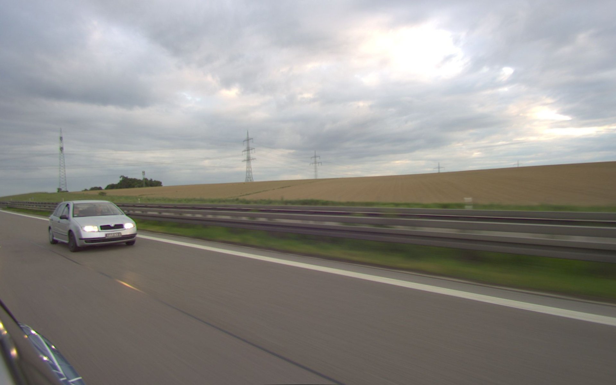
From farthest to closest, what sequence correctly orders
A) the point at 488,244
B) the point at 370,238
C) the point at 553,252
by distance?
the point at 370,238
the point at 488,244
the point at 553,252

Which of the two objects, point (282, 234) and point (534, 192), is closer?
point (282, 234)

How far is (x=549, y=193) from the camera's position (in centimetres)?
4141

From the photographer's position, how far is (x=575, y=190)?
43107mm

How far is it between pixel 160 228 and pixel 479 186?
193 ft

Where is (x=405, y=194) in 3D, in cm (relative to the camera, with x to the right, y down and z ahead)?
(1831, 52, 5752)

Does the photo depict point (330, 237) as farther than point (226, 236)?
No

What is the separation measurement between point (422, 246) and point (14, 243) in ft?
43.0

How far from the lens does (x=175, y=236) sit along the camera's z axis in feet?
40.2

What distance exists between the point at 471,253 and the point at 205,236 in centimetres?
831

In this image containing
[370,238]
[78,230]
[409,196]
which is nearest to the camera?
[370,238]

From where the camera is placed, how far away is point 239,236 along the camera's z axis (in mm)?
10743

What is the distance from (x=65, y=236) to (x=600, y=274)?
14480 mm

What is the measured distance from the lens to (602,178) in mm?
56121

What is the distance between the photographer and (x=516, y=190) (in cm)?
4790

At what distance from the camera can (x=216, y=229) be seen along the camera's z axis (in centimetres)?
1258

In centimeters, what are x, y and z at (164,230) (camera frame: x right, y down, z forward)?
(-606, 166, 1398)

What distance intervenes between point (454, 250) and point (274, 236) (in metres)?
5.55

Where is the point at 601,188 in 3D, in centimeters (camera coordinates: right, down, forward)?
(3960, -34, 4253)

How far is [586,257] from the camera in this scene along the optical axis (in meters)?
5.17

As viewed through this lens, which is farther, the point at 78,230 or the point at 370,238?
the point at 78,230

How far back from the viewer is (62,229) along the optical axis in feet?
36.4

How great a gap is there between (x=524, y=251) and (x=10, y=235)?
18078mm
